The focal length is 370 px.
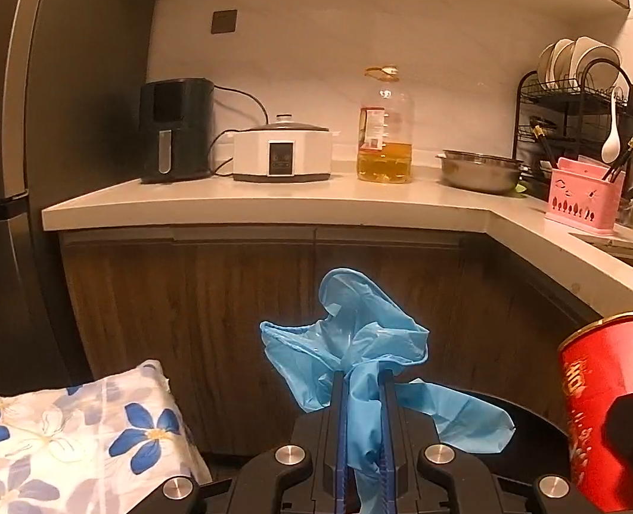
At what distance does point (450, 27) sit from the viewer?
3.363ft

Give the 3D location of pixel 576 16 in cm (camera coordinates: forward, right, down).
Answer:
(86.4, 87.6, -91.5)

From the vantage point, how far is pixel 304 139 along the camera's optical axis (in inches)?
34.52

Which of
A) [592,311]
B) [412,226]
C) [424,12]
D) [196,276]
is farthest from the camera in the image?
[424,12]

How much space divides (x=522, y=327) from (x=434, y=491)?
22.91 inches

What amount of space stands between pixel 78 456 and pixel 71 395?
11.2 centimetres

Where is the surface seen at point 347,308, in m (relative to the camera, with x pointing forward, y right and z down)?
(0.124, 0.011, 0.018)

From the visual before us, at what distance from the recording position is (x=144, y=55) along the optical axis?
40.68 inches

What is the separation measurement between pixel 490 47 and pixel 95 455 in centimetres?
144.9

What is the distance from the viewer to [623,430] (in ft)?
0.262

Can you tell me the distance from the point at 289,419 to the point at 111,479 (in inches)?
24.90

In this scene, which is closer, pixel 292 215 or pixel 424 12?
pixel 292 215

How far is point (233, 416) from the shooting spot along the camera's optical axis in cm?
83.7

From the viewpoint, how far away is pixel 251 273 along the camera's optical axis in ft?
2.374

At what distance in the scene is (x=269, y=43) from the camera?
3.505 ft

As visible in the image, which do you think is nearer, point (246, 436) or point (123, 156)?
point (246, 436)

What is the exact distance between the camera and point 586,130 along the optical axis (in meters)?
0.769
